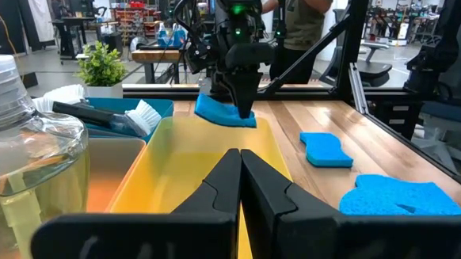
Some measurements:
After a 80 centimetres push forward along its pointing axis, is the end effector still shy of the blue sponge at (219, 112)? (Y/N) N
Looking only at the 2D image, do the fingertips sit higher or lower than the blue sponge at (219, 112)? lower
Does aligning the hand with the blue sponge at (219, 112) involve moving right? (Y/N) N
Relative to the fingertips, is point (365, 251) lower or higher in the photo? lower
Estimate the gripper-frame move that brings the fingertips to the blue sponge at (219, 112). 1.3 centimetres left / 8.7 centimetres down / 32.3 centimetres forward
